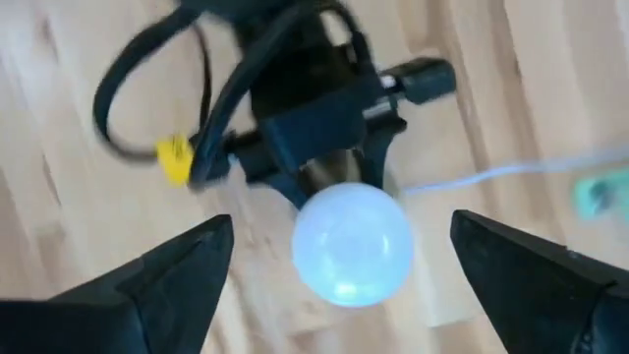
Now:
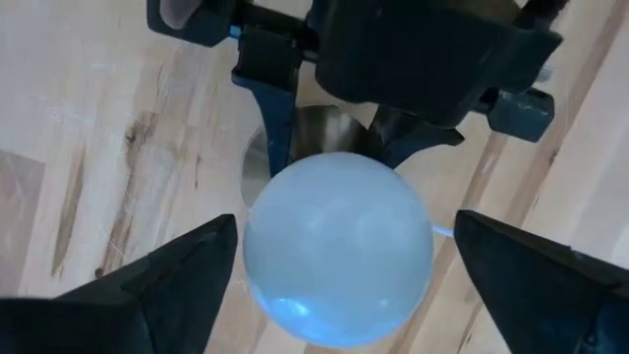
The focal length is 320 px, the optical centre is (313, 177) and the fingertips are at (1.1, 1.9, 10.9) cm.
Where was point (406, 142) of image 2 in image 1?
[373, 148]
